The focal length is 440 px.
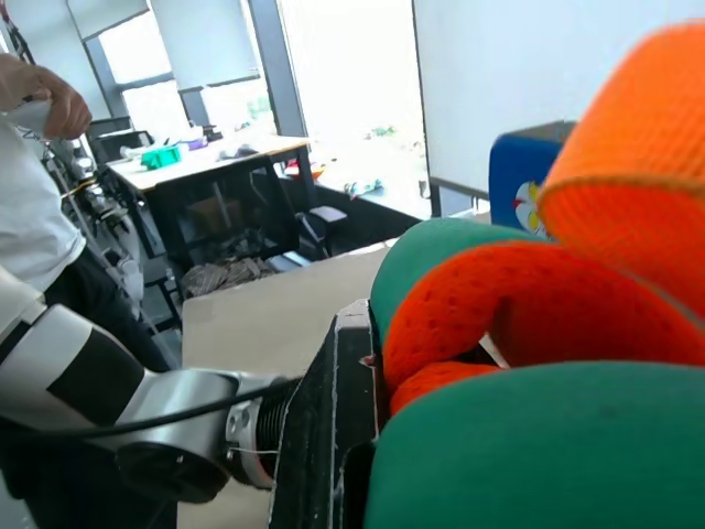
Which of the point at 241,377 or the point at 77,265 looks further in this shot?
the point at 77,265

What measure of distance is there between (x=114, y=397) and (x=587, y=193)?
0.298 metres

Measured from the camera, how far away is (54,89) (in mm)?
743

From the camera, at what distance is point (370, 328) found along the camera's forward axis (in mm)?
76

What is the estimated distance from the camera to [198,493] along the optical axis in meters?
0.274

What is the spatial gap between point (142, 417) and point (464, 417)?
27.2cm

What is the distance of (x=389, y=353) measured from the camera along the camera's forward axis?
6.5 cm

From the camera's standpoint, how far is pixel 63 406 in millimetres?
267

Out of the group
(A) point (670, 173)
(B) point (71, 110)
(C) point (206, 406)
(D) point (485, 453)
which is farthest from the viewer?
(B) point (71, 110)

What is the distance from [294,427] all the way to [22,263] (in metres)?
0.948

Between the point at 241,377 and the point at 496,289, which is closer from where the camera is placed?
the point at 496,289

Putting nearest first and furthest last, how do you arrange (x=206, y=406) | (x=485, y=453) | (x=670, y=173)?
(x=485, y=453), (x=670, y=173), (x=206, y=406)

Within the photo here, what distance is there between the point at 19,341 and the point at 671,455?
318 mm

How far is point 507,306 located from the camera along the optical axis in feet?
0.216

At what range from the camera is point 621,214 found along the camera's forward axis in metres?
0.084

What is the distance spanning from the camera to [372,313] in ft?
0.274

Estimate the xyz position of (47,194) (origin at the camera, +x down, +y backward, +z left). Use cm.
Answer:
(-13.6, -83.0, 58.0)

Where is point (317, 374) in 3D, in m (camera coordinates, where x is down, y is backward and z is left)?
(0.017, -0.069, 0.005)

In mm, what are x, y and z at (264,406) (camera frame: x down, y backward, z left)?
(87, -267, 51)

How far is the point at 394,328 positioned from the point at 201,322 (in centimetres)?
64.8

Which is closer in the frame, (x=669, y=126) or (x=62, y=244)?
(x=669, y=126)

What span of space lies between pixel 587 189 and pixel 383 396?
6.2 cm

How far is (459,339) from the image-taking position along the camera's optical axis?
0.062m
